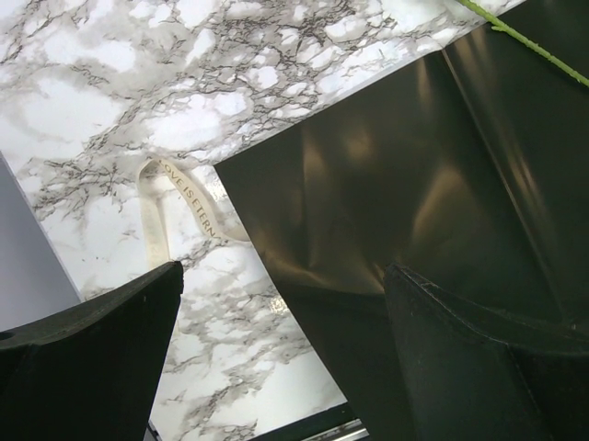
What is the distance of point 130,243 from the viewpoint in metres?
0.394

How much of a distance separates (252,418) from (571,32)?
0.523m

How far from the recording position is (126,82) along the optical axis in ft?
1.211

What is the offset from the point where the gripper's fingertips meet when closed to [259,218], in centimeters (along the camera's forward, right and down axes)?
(20.2, -3.0, -2.5)

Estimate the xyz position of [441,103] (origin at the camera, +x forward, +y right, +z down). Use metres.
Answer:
(0.348, 0.140, -0.118)

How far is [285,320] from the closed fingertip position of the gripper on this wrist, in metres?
0.267

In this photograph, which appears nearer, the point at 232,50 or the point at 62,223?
the point at 232,50

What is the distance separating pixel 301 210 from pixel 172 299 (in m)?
0.228

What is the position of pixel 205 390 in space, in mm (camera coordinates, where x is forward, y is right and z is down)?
(417, -106, 193)

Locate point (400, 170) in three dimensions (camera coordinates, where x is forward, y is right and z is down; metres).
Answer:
(0.356, 0.103, -0.054)

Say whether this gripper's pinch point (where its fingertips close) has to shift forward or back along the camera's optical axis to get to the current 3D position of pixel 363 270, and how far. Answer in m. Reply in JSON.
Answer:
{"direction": "forward", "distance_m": 0.213}

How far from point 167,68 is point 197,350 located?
0.308 meters

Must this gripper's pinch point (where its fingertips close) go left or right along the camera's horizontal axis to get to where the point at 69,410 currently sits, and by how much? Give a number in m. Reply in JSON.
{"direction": "left", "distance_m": 0.043}

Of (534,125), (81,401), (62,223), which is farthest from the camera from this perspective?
(62,223)

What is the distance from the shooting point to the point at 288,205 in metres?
0.354

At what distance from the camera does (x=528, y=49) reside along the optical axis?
341mm

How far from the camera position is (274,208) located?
0.352 meters

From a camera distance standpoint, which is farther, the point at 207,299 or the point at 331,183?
the point at 207,299

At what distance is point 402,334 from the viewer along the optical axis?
12.6 cm

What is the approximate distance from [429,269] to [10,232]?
44.9 cm

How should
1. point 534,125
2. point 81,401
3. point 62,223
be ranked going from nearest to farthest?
point 81,401, point 534,125, point 62,223

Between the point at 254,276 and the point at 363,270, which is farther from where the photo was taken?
the point at 254,276

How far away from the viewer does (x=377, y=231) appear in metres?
0.362

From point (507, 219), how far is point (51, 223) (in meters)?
0.487

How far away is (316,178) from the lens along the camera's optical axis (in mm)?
355

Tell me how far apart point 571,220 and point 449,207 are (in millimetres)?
129

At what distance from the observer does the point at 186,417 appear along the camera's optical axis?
42.4 cm
